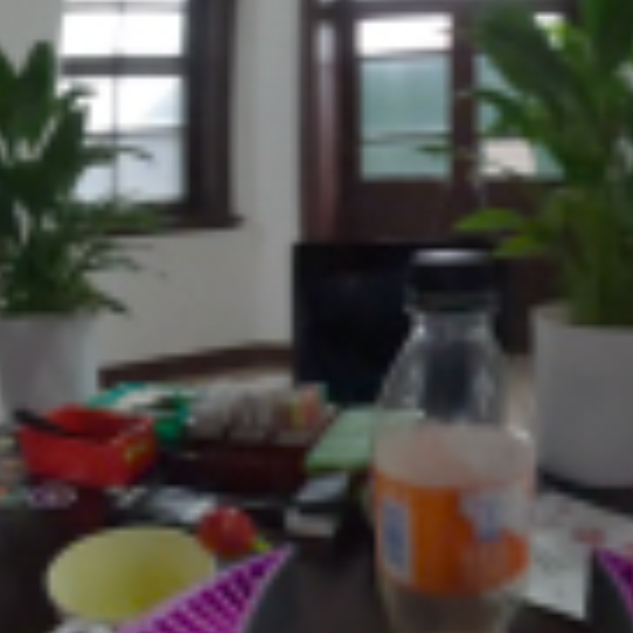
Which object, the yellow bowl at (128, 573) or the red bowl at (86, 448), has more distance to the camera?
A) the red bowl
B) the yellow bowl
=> A
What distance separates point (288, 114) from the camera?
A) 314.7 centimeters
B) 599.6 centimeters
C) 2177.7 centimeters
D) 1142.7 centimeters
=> A
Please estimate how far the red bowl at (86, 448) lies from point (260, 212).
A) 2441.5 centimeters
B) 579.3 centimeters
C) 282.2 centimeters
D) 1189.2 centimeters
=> C
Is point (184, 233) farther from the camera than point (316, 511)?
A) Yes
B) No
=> A
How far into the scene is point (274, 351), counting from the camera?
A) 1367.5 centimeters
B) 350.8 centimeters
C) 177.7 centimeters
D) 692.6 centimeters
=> B
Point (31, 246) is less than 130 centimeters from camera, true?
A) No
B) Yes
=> B
